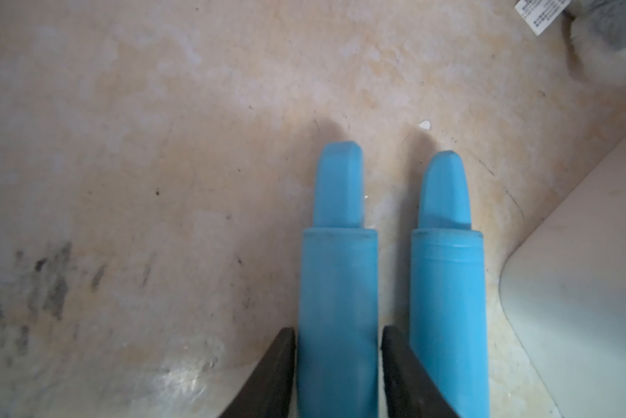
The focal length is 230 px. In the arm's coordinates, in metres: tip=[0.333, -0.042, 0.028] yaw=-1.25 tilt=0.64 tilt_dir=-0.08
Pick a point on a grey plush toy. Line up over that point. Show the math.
Grey plush toy: pixel (610, 22)
Going straight down, the gripper lands at: (337, 339)
Error right in the image ≈ 0.170 m
Error up in the image ≈ 0.160 m
Image right, in the arm's axes = (cos(yaw), sin(yaw)) = (cos(-1.25), sin(-1.25)) = (0.315, -0.949)
Image up, in the arm's axes = (-sin(yaw), cos(yaw)) = (0.949, 0.315)
Move = error right · image right + error up · image up = 0.170 · (0.315, -0.949) + 0.160 · (0.949, 0.315) = (0.205, -0.111) m
New position = tip + move = (0.333, -0.042) + (0.205, -0.111) = (0.538, -0.153) m
Distance to move = √(0.205² + (-0.111)²) = 0.233 m
Already lined up (within 0.02 m)? 0.233 ≥ 0.02, so no
